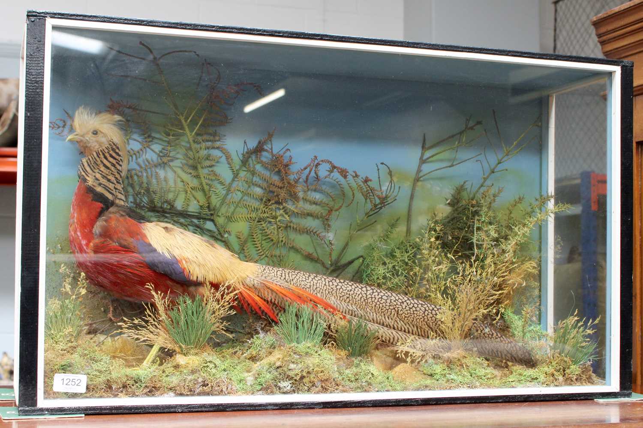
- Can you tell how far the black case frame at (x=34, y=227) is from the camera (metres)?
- 1.32 metres
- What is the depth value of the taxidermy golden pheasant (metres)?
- 1.49 metres
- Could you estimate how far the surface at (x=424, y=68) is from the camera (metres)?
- 1.51 metres
